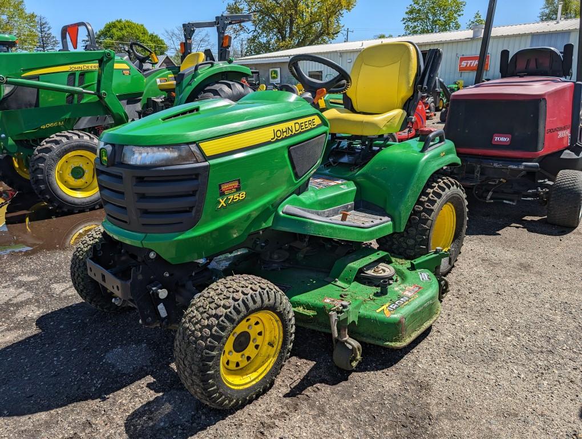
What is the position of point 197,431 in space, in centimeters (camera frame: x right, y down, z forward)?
(-44, 100, 227)

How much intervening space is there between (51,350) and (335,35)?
36.7 m

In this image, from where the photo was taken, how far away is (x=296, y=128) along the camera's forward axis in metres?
2.79

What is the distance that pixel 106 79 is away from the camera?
654 cm

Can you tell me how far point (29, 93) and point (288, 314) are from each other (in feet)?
17.4

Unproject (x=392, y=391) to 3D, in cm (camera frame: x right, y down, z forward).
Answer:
(54, 92, 256)

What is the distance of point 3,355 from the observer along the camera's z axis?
292 cm

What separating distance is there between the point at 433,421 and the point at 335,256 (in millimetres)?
1246

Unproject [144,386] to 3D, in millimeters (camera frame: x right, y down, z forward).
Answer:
(-798, 906, 2604)

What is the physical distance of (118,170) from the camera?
2.34m

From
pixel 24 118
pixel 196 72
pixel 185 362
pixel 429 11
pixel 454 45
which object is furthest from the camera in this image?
pixel 429 11

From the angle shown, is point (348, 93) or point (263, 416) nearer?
point (263, 416)

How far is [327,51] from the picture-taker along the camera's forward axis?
85.5ft

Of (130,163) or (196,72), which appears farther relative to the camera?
(196,72)

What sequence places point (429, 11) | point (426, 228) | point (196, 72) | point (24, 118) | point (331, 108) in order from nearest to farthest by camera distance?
1. point (426, 228)
2. point (331, 108)
3. point (24, 118)
4. point (196, 72)
5. point (429, 11)

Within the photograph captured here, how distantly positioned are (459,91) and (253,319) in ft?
14.3

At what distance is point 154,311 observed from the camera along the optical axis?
2.49 meters

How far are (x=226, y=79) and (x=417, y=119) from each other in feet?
11.7

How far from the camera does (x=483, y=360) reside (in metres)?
2.82

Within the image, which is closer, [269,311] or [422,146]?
[269,311]

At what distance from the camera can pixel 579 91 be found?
550cm

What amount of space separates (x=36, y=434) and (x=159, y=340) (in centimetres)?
89

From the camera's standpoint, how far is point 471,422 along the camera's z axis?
2.33 metres
